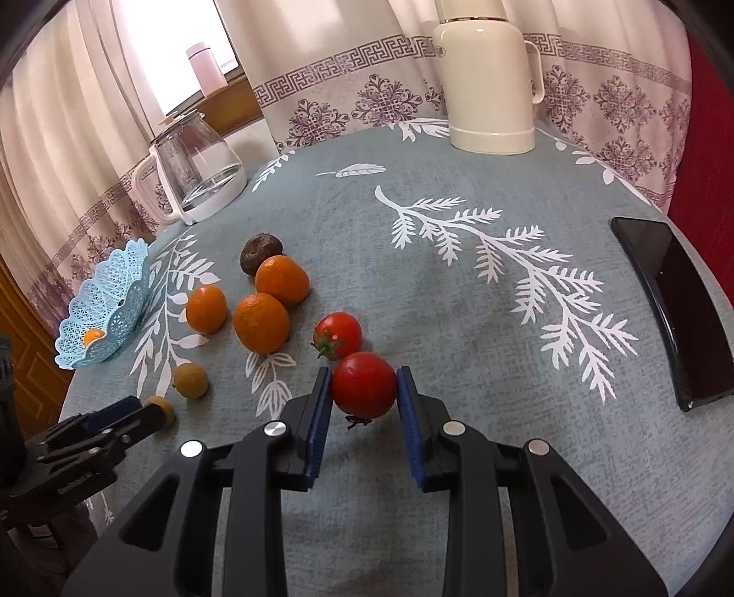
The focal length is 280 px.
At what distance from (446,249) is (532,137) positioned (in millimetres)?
254

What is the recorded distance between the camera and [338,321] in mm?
155

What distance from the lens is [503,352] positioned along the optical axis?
0.442 feet

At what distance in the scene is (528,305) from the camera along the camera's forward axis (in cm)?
14.7

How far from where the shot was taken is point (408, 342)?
0.513 feet

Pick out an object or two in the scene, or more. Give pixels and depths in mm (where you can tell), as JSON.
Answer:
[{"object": "basket", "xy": [108, 312]}, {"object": "tomato", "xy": [364, 385], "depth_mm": 107}]

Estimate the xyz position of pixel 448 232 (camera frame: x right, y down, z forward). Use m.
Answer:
(0.065, -0.054, 0.208)

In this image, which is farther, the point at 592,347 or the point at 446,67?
the point at 446,67

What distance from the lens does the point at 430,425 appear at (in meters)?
0.079

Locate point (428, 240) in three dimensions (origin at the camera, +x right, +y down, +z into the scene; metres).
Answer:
(0.048, -0.047, 0.207)

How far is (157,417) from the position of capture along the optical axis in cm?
14.3

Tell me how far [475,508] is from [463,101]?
0.379 m

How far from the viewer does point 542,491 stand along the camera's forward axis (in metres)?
0.045

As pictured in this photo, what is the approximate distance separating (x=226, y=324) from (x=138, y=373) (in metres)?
0.123

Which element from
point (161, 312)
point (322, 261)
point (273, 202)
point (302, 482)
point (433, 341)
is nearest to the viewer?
point (302, 482)

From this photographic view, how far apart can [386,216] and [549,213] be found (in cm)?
14.7

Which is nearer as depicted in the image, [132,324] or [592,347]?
[592,347]

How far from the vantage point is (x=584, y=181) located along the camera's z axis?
0.209 m
